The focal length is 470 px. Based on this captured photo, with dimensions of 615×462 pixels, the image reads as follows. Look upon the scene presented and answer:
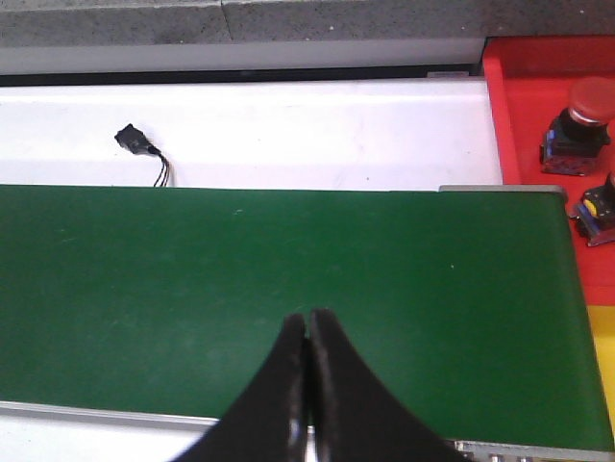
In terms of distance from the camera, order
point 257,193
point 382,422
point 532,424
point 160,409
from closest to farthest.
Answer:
point 382,422, point 532,424, point 160,409, point 257,193

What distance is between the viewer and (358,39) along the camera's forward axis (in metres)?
0.400

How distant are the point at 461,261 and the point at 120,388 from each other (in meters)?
0.206

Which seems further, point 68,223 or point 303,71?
point 303,71

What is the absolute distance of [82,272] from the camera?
0.302 metres

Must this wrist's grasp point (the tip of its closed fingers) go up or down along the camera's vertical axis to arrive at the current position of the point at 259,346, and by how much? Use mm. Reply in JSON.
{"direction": "down", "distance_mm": 39}

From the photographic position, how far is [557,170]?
36.7 centimetres

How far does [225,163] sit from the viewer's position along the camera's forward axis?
419 millimetres

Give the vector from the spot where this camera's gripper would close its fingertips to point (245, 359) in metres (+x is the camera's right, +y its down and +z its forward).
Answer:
(-0.037, 0.045, 0.145)

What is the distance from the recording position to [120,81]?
18.92 inches

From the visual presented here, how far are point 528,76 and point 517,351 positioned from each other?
278 millimetres

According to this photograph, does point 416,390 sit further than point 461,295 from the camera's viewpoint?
No

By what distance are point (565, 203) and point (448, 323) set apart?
0.355ft

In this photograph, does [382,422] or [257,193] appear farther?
[257,193]

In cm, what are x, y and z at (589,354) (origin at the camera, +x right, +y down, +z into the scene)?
(14.2, 6.8, 24.2)

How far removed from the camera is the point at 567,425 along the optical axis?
22.7 cm

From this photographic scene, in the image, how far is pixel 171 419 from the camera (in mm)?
253

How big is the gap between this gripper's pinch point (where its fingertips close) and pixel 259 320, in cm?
16.0

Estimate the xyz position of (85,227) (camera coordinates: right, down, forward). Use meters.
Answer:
(-0.151, 0.005, 0.317)

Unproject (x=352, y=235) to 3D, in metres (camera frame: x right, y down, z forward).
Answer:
(0.026, 0.009, 0.291)

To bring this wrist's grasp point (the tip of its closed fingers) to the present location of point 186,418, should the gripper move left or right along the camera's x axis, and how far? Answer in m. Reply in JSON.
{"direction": "left", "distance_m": 0.066}

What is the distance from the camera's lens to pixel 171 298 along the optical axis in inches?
11.25

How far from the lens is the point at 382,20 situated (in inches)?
15.02

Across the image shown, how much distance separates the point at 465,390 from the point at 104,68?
44.2 cm

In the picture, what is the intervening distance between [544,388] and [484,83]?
289 millimetres

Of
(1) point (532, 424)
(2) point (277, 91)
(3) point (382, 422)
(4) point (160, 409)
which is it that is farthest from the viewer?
(2) point (277, 91)

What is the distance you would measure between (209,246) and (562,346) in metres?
0.208
